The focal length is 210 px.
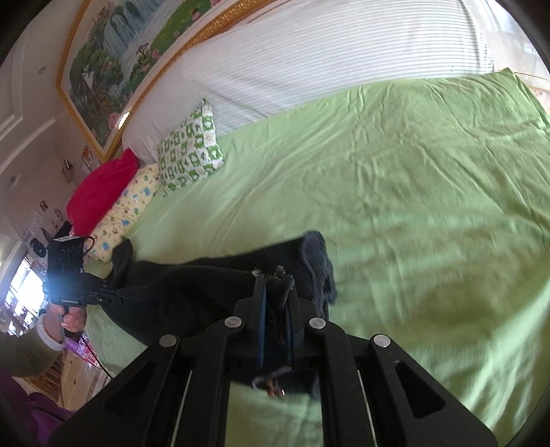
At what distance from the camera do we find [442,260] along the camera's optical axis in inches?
5.05

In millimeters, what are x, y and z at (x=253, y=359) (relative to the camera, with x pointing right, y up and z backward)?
(-8, -50, -68)

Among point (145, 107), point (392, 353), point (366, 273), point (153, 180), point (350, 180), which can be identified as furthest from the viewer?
point (153, 180)

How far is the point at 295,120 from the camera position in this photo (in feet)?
1.662

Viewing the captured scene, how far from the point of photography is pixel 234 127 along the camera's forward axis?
632 mm

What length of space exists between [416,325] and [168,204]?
75.9 centimetres

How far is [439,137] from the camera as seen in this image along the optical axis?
0.218 m

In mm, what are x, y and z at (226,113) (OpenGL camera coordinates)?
(-152, 366, -603)

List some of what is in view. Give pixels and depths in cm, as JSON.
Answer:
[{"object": "red cushion", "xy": [99, 192], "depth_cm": 67.9}, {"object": "striped headboard", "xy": [309, 62], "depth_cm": 43.4}, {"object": "green patterned pillow", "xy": [189, 151], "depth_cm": 64.0}, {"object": "pants", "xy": [206, 285], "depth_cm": 20.9}, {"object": "yellow pillow", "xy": [127, 213], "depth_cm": 75.0}]

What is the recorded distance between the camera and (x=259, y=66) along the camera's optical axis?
47.5 centimetres

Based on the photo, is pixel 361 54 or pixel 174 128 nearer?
pixel 361 54

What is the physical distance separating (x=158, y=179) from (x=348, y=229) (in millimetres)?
903

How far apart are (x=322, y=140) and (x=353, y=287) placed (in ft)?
1.063

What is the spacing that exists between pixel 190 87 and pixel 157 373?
0.750 m

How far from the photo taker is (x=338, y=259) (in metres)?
0.193

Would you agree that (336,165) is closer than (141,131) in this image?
Yes

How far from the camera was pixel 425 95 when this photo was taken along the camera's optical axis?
29.0 centimetres

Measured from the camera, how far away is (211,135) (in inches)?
24.01
